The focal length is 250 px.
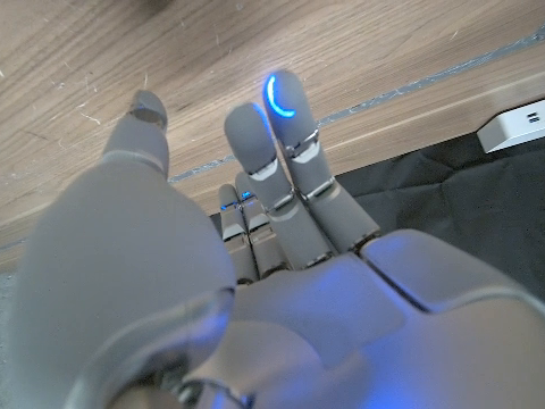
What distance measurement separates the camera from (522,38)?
0.300 metres

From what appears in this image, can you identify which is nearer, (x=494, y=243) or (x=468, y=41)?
(x=468, y=41)

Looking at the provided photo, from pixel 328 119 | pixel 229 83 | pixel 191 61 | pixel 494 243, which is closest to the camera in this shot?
pixel 191 61

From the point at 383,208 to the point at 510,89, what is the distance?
0.269 meters

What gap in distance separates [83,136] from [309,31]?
235 mm

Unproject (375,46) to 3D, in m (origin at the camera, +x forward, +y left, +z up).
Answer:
(0.245, -0.091, 0.132)

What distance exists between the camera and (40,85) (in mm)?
175

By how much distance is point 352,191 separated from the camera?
24.59 inches

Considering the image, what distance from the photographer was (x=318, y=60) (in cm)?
24.0

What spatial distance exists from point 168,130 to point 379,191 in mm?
494

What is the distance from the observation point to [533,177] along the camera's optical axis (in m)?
0.545

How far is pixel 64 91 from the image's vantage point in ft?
0.608

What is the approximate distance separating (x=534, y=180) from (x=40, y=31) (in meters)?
0.755

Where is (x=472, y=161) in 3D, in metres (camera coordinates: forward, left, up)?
(0.569, -0.403, 0.079)

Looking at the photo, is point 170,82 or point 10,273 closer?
point 170,82

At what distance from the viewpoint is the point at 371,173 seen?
0.617 m

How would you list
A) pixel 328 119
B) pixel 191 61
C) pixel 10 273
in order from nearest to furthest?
pixel 191 61
pixel 328 119
pixel 10 273

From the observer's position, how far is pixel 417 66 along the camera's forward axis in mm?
293

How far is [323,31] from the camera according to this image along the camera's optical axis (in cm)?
21.1

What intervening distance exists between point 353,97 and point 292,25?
14.0 centimetres

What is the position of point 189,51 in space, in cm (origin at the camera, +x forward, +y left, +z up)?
(18.9, 6.5, 10.7)

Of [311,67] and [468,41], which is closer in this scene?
[311,67]

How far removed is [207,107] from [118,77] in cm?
8.4
